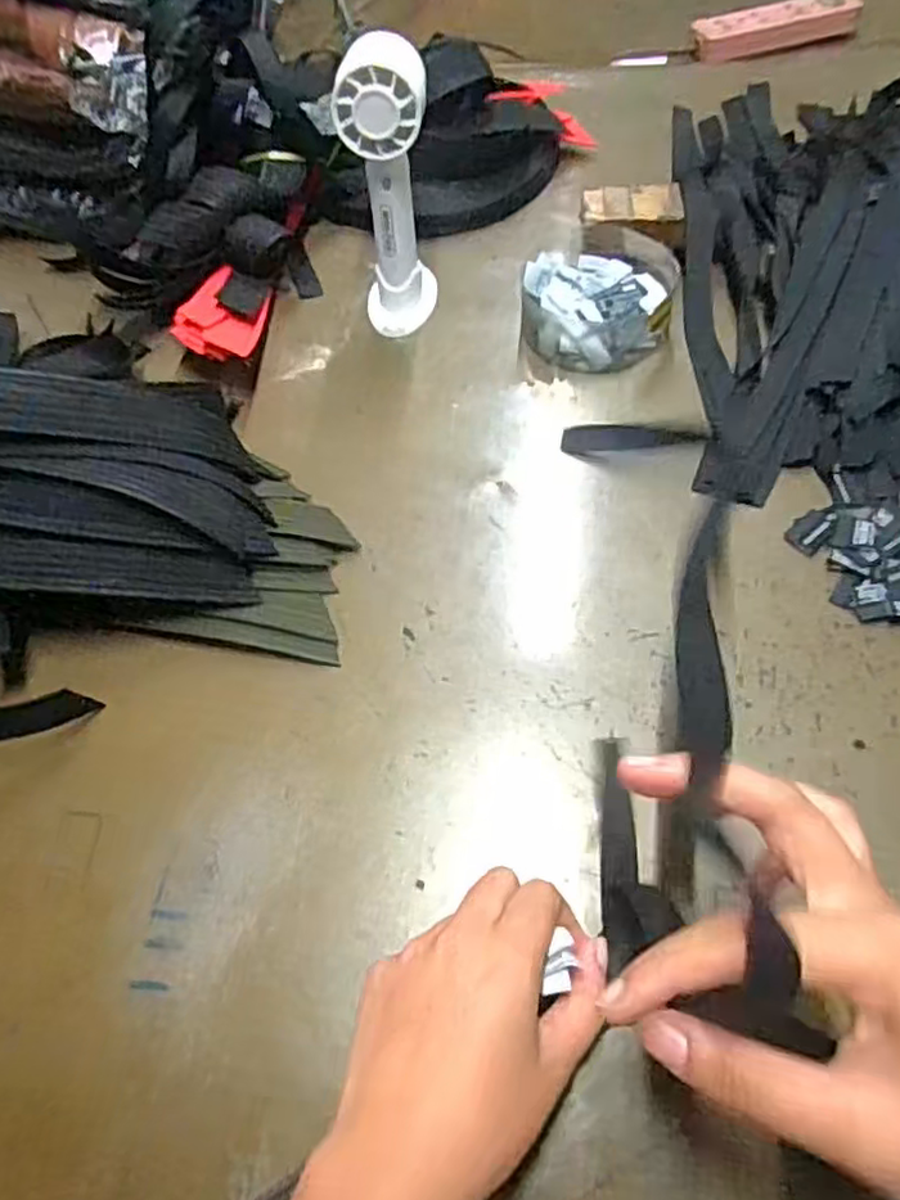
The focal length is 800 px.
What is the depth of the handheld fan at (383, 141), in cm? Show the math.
Edge pixels: (376, 30), (391, 338)
True size ≈ 19.3 cm
Apparent size = √((391 − 376)² + (338 − 30)²) = 308 px
Depth = focal length × true size / apparent size = 800 × 19.3 / 308 = 50.1 cm
